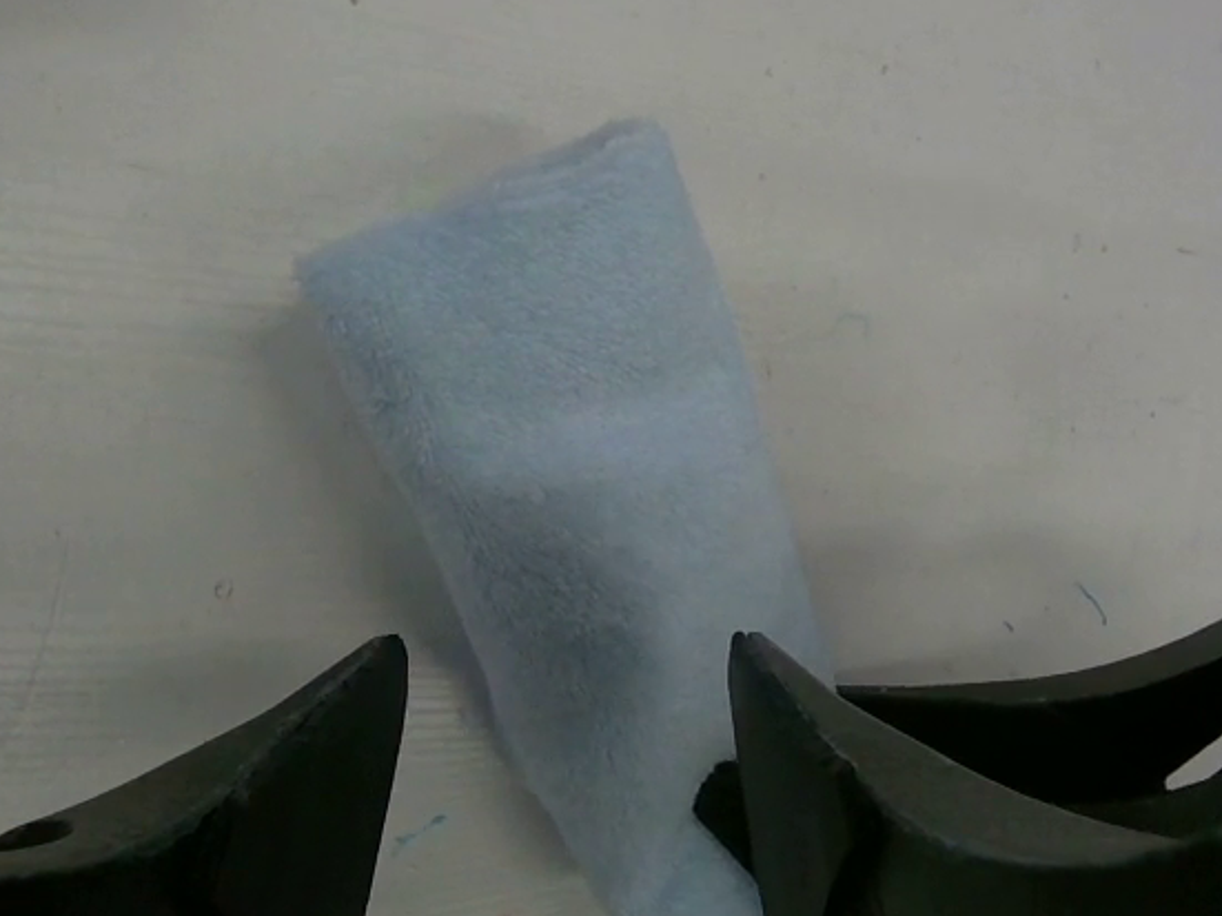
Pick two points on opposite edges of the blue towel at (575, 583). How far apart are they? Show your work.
Real span ≈ 7.7 cm
Opposite edges: (464, 631), (782, 495)
Span in the image = √((782 - 464)² + (631 - 495)²) = 346 px
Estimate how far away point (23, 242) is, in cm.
18.0
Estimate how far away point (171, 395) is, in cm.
19.3
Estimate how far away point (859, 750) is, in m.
0.093
